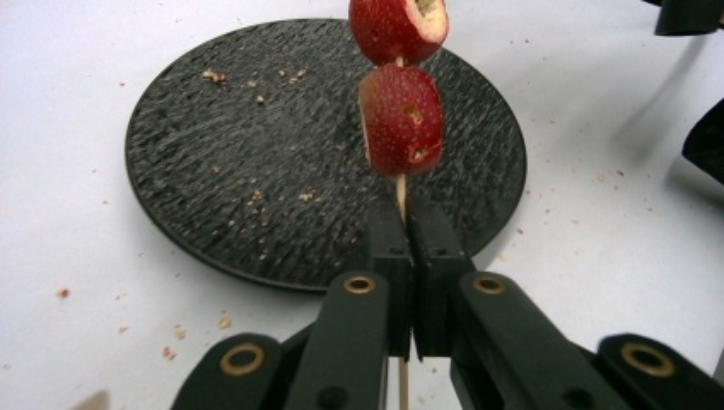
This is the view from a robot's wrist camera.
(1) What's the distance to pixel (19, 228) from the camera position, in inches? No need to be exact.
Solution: 7in
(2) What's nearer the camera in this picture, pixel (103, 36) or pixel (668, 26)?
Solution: pixel (668, 26)
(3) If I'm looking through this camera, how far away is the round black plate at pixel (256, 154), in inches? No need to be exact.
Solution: 8in
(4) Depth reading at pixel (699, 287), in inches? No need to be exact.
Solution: 7in
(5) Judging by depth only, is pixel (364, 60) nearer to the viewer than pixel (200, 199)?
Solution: no
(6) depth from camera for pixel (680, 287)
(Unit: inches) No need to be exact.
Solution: 7in
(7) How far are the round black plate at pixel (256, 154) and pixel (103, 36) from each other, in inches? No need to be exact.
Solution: 7in
